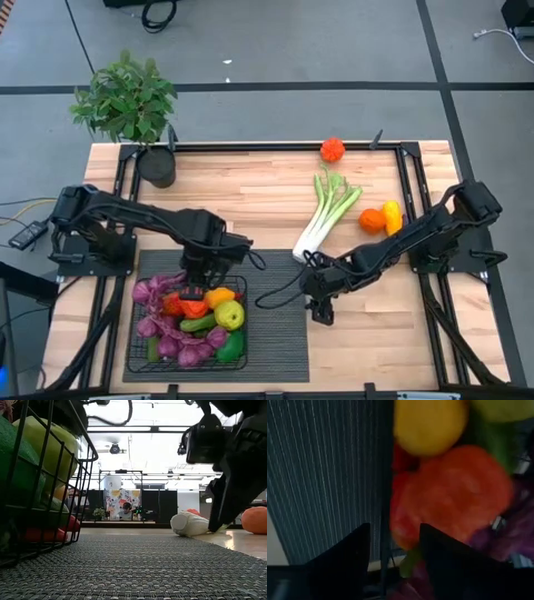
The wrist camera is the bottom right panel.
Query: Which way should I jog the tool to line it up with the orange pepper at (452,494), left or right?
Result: Right, I think.
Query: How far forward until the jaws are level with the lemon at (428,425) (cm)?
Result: The lemon at (428,425) is 4.4 centimeters ahead.
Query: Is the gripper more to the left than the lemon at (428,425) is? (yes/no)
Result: Yes.
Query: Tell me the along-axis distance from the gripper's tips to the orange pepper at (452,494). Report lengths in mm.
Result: About 31 millimeters.
